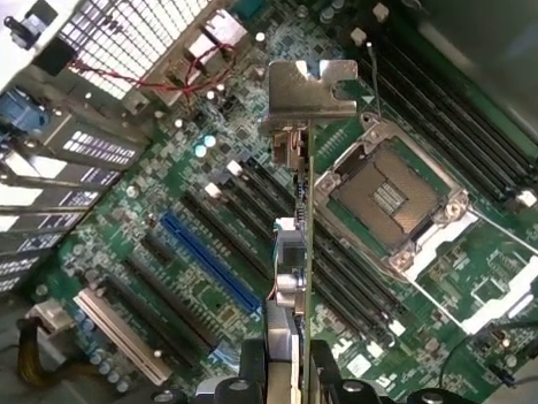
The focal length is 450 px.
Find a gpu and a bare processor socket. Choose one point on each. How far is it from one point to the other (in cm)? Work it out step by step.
Gpu: at (292, 251), depth ≈ 15.4 cm
Bare processor socket: at (389, 195), depth ≈ 30.1 cm
Difference across the image ≈ 8.4 cm
Depth difference = 30.1 − 15.4 = 14.7 cm
Distance = √(difference across the image² + depth difference²) = √(8.4² + 14.7²) = 16.9 cm
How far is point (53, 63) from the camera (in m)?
0.183
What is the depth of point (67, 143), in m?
0.226
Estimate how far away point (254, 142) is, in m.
0.310
